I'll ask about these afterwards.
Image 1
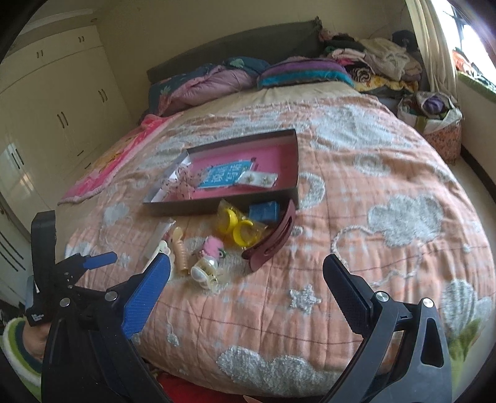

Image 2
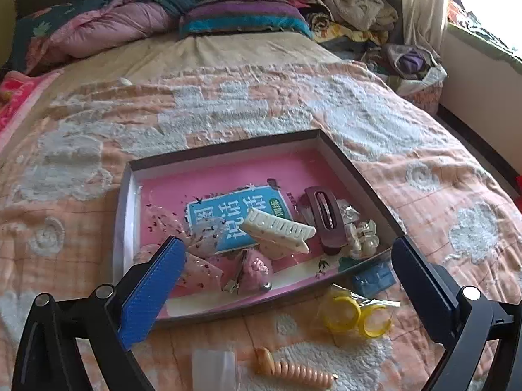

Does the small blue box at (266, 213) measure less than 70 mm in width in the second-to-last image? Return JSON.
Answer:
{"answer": true}
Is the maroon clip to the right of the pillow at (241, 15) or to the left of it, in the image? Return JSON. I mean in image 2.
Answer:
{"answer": "right"}
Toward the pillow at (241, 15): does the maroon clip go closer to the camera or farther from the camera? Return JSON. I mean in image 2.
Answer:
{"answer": "farther"}
